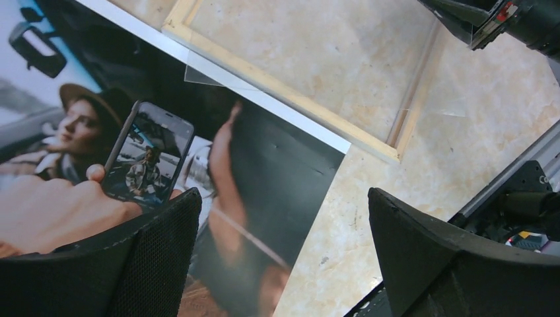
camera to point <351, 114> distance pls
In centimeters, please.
Somewhere near 38.8 centimeters.
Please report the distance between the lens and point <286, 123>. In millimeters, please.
About 356 millimeters.
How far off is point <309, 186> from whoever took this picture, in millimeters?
Depth: 361 millimeters.
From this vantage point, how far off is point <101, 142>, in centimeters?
I'd say 29.4 centimeters.
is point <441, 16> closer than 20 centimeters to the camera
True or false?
false
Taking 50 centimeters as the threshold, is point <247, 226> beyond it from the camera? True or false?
false
